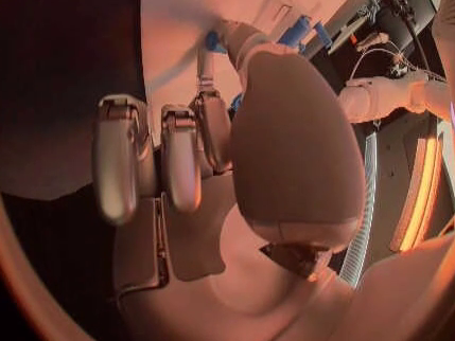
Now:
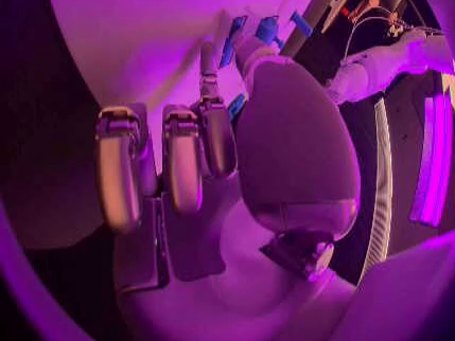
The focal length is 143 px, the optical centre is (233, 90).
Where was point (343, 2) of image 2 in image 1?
[353, 29]
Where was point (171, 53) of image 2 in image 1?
[224, 12]
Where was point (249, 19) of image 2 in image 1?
[292, 11]
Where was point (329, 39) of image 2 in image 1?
[332, 62]
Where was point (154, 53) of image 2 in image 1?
[211, 4]
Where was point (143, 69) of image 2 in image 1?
[196, 16]
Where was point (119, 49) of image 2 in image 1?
out of view
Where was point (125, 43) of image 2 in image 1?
out of view
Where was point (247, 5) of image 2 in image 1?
out of view
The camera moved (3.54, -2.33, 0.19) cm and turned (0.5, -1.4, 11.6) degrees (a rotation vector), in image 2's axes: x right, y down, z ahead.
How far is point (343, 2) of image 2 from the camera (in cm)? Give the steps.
In image 1: (353, 29)
Lens distortion: too large to triangulate
Estimated depth: about 114.7 cm
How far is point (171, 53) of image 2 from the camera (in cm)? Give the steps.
In image 1: (224, 12)
Lens distortion: too large to triangulate
Estimated depth: about 10.7 cm
